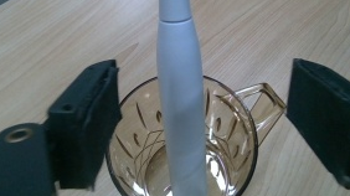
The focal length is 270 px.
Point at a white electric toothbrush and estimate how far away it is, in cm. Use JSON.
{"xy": [178, 74], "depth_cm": 13.1}
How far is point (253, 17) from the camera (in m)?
0.315
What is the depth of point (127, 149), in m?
0.164
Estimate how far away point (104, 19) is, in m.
0.327
